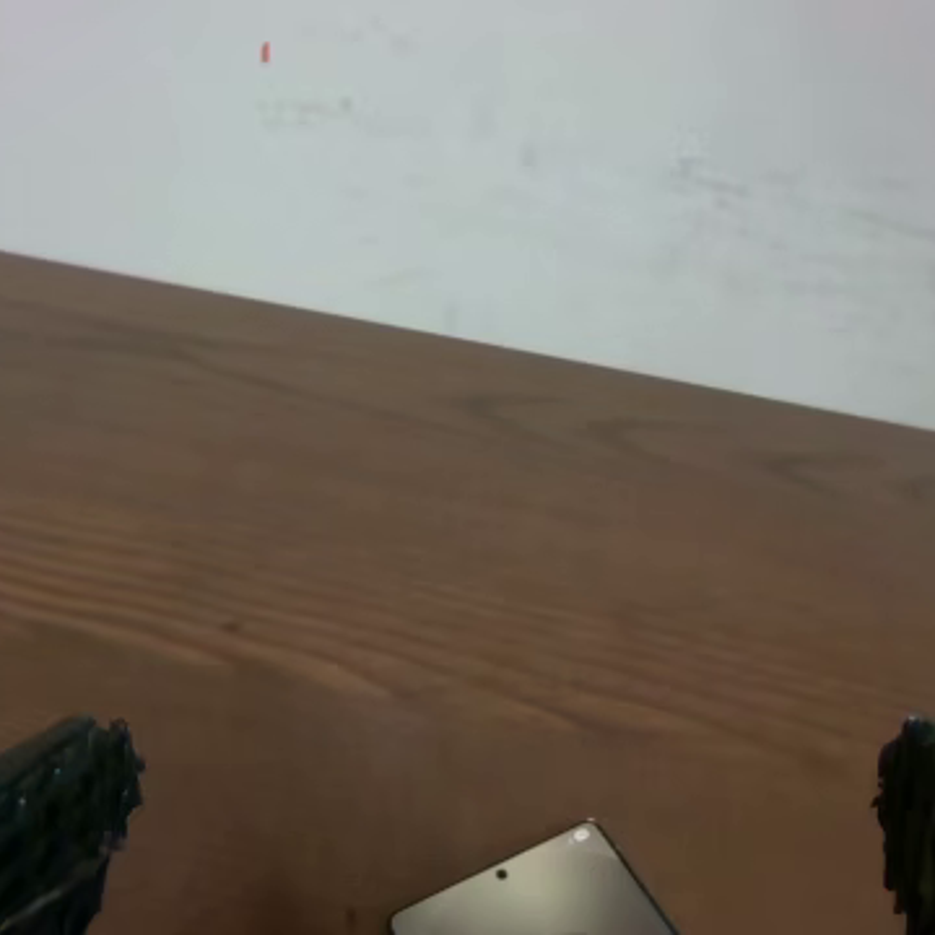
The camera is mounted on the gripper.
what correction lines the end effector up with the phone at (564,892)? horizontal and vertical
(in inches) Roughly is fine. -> 1 inch to the right / 6 inches down
